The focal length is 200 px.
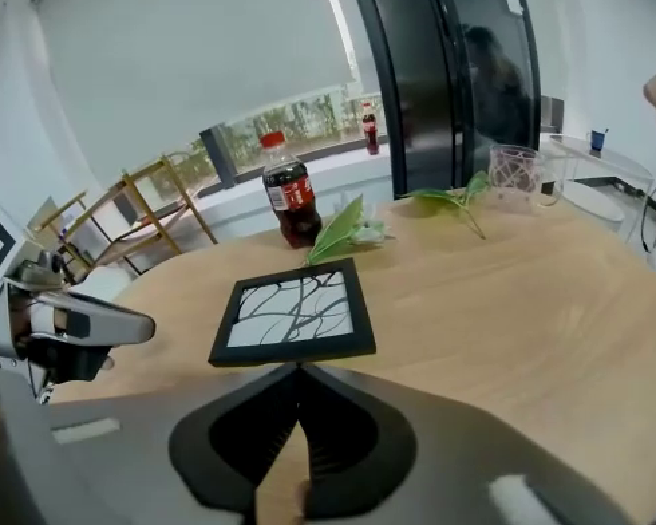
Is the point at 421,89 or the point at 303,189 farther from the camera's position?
the point at 421,89

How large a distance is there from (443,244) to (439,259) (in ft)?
0.09

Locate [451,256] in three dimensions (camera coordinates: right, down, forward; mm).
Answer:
(140, -7, 214)

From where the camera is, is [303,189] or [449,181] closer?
[303,189]

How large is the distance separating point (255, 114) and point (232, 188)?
42.6 cm

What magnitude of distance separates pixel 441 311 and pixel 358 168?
2.660 ft

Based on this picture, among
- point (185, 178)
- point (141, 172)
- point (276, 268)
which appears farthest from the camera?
point (185, 178)

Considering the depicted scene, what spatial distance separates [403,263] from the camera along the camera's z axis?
0.22 m

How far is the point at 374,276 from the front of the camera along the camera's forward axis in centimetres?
21.7

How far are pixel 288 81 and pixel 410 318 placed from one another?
3.518 ft

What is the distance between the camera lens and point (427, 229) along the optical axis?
0.26 metres

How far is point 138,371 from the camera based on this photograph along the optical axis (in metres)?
0.17

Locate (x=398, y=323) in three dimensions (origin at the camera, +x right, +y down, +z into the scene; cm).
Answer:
(6.1, 5.2, 16.9)

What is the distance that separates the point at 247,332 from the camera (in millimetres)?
177

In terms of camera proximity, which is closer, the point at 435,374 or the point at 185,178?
the point at 435,374

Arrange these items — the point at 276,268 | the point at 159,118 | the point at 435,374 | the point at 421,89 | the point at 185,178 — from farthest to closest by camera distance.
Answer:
the point at 185,178 > the point at 159,118 > the point at 421,89 > the point at 276,268 > the point at 435,374

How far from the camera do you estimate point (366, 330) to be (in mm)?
158

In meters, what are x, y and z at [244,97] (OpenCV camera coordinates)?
(-0.370, -0.784, 0.743)

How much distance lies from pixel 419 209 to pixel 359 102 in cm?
95.0

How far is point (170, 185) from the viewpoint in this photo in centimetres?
104.7

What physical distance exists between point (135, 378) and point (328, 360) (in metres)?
0.24

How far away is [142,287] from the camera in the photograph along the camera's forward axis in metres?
0.31

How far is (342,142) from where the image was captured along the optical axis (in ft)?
3.37
